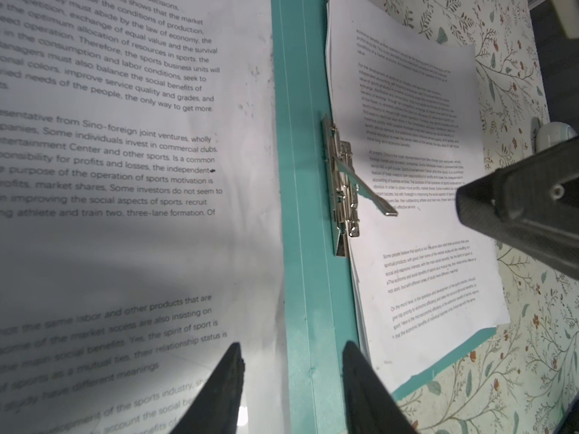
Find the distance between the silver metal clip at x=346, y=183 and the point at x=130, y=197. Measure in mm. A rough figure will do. 133 mm
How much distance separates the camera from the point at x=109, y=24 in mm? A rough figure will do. 123 mm
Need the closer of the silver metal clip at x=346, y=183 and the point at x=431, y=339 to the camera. the silver metal clip at x=346, y=183
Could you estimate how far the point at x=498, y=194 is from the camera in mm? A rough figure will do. 85 mm
